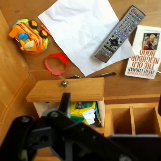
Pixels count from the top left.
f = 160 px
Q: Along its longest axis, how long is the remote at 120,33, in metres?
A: 0.192
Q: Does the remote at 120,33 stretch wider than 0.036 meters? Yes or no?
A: Yes.
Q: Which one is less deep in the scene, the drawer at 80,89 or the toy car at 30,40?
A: drawer
